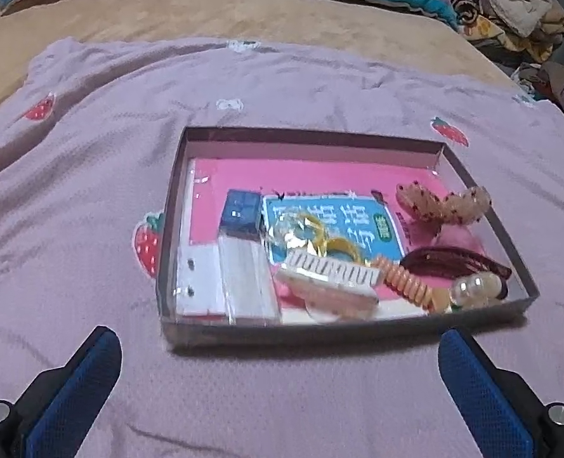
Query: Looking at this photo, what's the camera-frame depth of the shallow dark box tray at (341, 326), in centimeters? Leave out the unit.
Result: 24.6
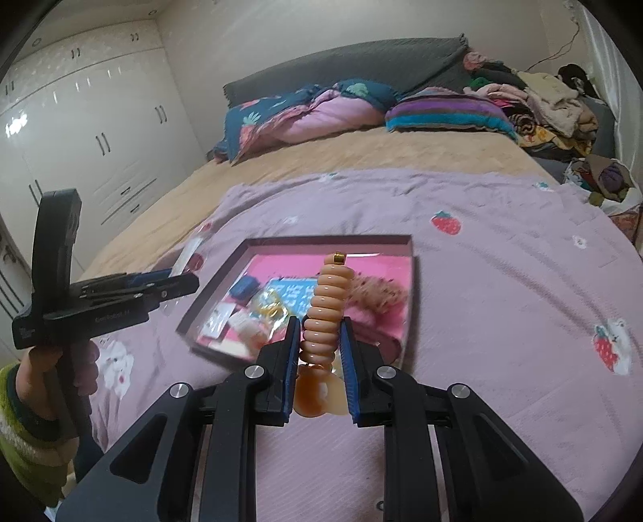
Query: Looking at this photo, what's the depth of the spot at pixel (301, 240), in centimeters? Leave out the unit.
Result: 42.1
